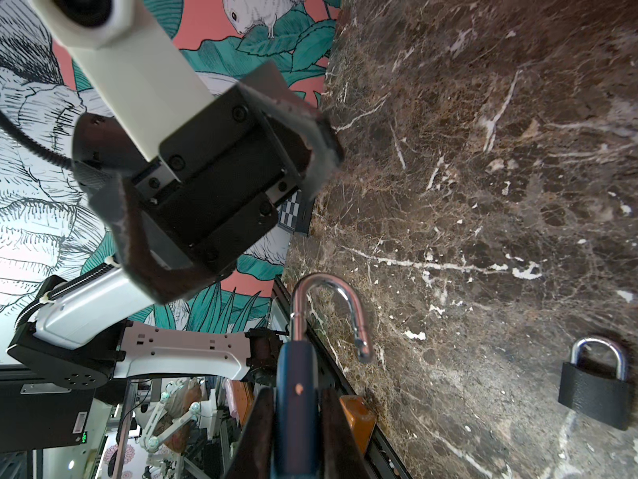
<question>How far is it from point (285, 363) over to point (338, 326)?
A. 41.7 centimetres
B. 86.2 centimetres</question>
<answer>A</answer>
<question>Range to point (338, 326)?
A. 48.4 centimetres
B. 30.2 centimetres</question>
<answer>A</answer>
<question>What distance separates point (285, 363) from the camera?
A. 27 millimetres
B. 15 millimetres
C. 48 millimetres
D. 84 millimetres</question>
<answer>D</answer>
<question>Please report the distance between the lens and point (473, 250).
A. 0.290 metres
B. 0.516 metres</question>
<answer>A</answer>
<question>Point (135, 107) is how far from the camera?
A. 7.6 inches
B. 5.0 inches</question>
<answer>B</answer>
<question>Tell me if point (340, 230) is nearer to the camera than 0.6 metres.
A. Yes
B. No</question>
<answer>A</answer>
